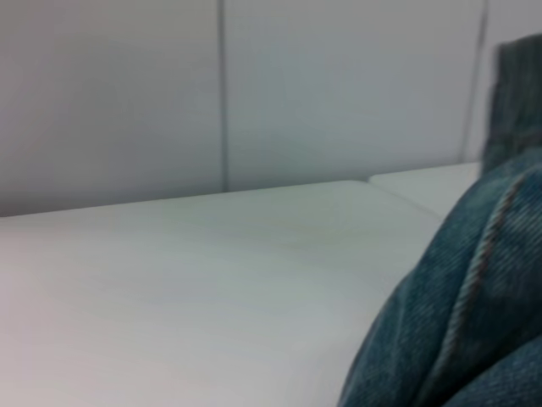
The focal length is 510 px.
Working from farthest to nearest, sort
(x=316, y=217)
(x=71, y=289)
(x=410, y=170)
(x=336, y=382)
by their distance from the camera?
(x=410, y=170) → (x=316, y=217) → (x=71, y=289) → (x=336, y=382)

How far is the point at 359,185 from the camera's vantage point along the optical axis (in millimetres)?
645

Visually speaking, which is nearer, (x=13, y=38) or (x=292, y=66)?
(x=13, y=38)

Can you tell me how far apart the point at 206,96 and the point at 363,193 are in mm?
218

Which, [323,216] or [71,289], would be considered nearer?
[71,289]

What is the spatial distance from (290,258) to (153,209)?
175 millimetres

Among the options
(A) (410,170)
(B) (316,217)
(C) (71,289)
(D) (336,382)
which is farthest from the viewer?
(A) (410,170)

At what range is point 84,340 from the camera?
12.66 inches

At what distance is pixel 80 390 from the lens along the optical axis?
0.280 meters

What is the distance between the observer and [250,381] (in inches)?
11.44

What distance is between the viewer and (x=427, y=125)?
0.679 metres

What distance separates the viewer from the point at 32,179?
508 millimetres

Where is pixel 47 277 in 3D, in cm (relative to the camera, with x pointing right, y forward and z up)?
(-17.5, 39.5, -5.6)

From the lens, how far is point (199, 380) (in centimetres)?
29.0

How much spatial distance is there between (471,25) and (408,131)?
0.146 metres

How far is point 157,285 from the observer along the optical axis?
1.273 ft

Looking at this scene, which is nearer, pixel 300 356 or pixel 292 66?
pixel 300 356

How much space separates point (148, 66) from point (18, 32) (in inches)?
4.51

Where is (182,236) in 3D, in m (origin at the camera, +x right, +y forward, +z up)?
(-0.087, 0.476, -0.029)

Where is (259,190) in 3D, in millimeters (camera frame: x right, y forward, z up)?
(-20, 608, 17)

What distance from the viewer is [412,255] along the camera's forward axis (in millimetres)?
456

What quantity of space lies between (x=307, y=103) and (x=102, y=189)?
24.6cm

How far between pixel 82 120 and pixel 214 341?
0.942 ft
